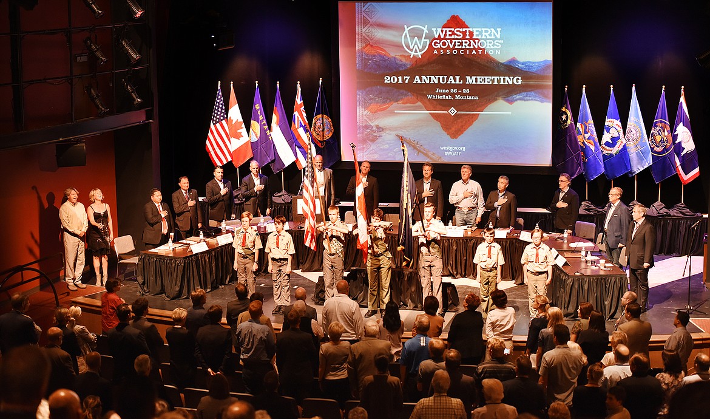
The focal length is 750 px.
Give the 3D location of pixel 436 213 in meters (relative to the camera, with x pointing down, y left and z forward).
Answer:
(0.07, -1.44, 13.43)

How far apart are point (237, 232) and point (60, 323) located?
4.06 m

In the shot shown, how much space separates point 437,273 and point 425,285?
0.89 feet

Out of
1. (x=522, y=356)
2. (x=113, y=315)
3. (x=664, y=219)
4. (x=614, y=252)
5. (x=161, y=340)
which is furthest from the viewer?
(x=664, y=219)

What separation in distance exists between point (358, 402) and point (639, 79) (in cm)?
1139

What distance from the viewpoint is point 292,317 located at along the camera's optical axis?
7.71 m

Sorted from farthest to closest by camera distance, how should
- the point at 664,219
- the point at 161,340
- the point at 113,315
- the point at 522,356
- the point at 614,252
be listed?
the point at 664,219
the point at 614,252
the point at 113,315
the point at 161,340
the point at 522,356

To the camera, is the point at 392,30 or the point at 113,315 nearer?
the point at 113,315

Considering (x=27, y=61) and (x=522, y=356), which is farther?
(x=27, y=61)

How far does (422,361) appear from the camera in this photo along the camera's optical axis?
7.14 m

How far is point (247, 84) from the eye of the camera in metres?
16.7

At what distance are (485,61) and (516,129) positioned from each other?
157 centimetres

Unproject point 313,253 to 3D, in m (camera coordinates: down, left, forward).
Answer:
(0.82, 0.77, 14.04)

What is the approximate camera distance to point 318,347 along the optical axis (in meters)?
8.59

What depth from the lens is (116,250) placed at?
42.2 feet

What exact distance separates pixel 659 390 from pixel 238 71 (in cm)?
1232

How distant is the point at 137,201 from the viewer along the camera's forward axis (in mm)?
15523

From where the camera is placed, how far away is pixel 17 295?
8547 mm

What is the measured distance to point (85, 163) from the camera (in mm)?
12984

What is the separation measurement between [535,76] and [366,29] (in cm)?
367

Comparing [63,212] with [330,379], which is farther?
[63,212]

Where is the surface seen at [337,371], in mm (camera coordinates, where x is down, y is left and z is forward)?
(1631, 174, 7602)

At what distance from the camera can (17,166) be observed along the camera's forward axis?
13039 millimetres
